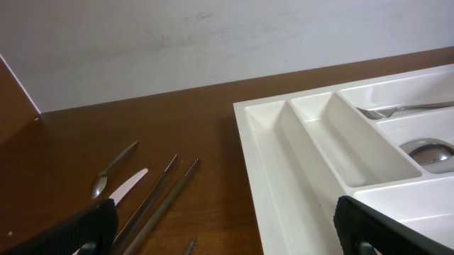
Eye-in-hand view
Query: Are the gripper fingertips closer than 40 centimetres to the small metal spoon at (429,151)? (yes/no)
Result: Yes
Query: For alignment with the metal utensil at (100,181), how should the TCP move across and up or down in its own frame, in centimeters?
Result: Left: 20.0 centimetres / down: 16.1 centimetres
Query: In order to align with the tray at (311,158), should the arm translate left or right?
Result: Right
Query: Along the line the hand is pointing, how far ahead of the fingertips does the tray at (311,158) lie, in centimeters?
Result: ~19.5 centimetres
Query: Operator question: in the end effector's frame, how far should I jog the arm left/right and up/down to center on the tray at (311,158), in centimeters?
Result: Right: 11.4 centimetres / down: 10.4 centimetres
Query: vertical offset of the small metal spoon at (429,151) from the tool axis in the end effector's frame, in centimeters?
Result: Down: 8.9 centimetres
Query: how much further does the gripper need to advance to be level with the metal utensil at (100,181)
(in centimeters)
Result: ~21.4 centimetres
